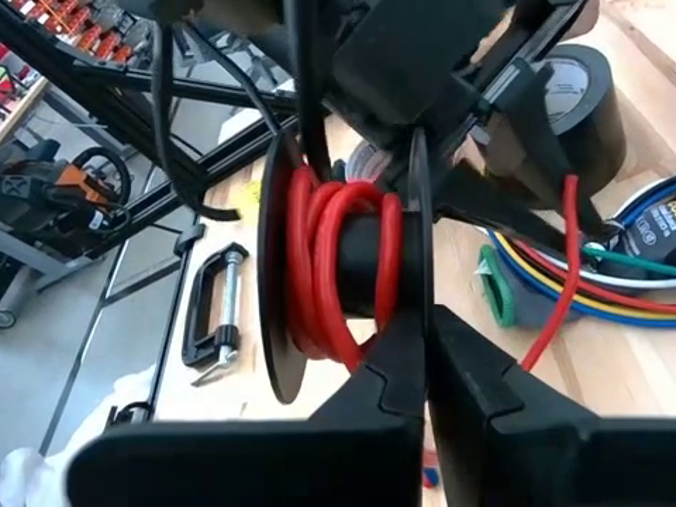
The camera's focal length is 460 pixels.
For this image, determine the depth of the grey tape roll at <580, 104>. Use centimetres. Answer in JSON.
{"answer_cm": 29.3}
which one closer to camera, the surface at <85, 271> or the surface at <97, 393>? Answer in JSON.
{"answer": "surface at <97, 393>"}
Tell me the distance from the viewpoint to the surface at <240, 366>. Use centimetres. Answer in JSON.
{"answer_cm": 46.3}
